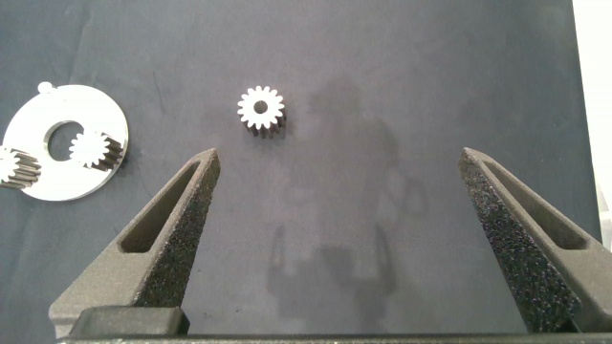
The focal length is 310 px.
Q1. Using depth, how far is point (407, 117) from the smaller gear located at (261, 110) (millimeters)?
A1. 170

Q2. How far does the camera sit from the smaller gear located at (261, 110) (millimeters)?
A2. 350

Q3. Can you tell if the plate located at (96, 105) is closer to the camera than point (548, 329)? Return a boolean.
A3. false

